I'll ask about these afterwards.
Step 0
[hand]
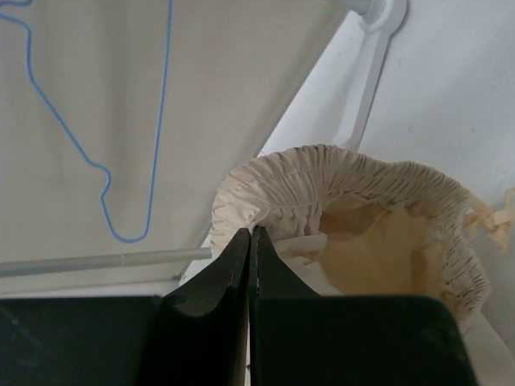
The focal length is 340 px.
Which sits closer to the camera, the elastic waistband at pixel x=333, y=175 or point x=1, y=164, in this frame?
the elastic waistband at pixel x=333, y=175

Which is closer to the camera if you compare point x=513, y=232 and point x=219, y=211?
point x=219, y=211

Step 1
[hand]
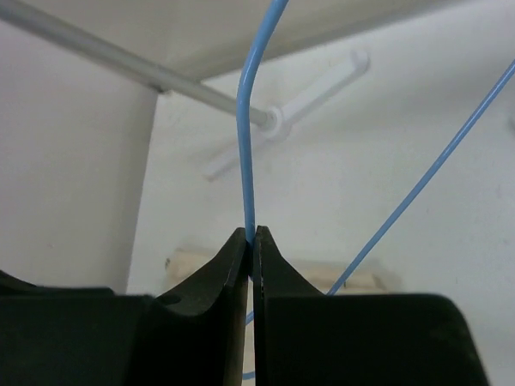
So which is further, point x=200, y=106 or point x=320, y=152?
point x=200, y=106

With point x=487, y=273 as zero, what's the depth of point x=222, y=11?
about 8.0 inches

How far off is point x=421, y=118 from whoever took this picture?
about 17.0 inches

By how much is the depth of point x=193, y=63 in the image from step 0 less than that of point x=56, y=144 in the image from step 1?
10.7 inches

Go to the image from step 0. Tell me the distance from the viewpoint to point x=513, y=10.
about 12.6 inches

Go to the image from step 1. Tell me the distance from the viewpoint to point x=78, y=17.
about 25.7 inches

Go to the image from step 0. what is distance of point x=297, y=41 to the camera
about 21.0 inches

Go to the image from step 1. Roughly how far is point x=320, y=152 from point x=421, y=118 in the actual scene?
about 6.0 inches

